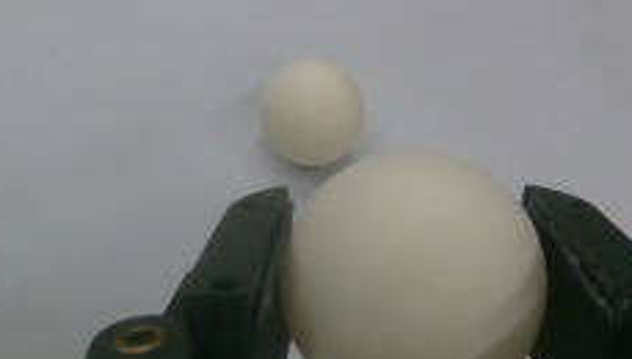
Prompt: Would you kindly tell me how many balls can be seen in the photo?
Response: There are two balls in the photo.

Prompt: Is the separation between the white ball @ (x=415, y=283) and the camera under 150 mm? Format: JSON
Response: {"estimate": true}

Prompt: depth of the spot at (x=260, y=167)
(in mm) A rough figure will do. Format: JSON
Response: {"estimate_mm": 236}

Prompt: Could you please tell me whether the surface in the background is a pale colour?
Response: Yes, the surface in the background is a pale colour.

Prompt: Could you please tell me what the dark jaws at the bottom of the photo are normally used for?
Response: They are normally used for gripping and holding objects.

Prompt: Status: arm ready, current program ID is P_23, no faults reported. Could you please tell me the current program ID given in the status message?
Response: The current program ID is P_23.

